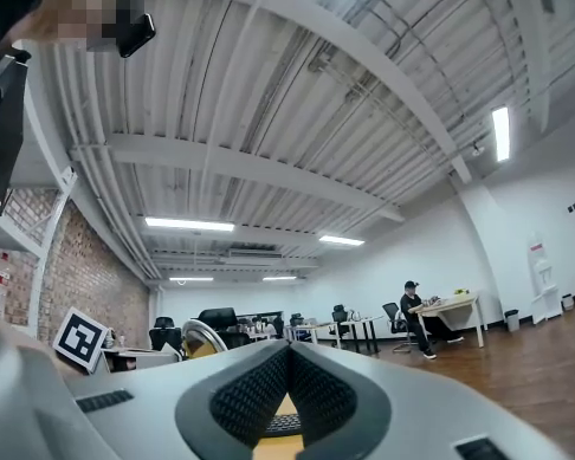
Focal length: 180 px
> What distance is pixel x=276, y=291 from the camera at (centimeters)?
approximately 490.9 cm
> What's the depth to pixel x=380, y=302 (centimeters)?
approximately 368.7 cm
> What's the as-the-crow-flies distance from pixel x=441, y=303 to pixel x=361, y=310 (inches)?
approximately 85.7 in
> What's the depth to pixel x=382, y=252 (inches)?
approximately 153.5 in
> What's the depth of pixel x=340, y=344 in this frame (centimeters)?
approximately 364.2 cm
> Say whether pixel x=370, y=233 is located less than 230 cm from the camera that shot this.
no
